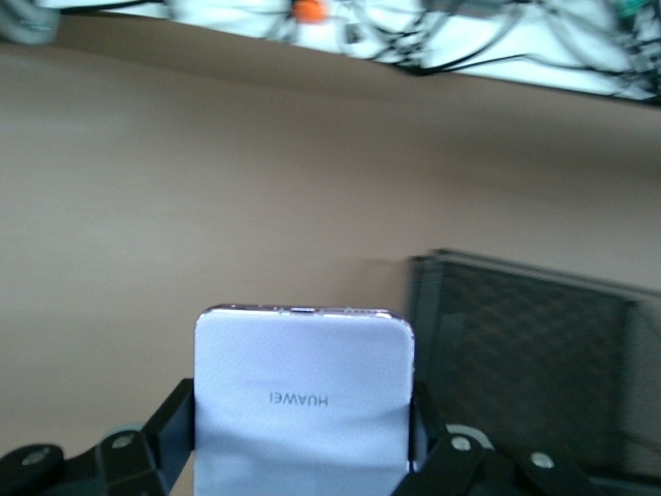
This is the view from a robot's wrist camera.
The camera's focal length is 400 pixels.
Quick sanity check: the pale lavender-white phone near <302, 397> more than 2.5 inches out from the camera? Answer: Yes
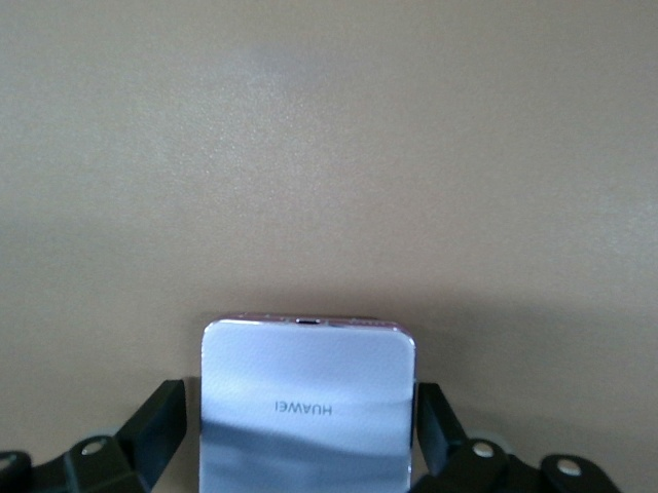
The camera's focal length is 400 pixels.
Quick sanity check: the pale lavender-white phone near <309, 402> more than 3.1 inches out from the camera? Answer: Yes
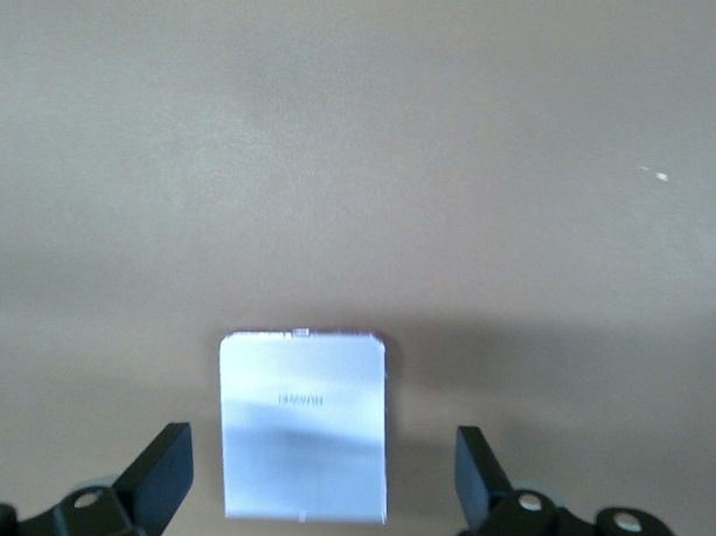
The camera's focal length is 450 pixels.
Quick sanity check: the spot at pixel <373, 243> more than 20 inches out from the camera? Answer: No
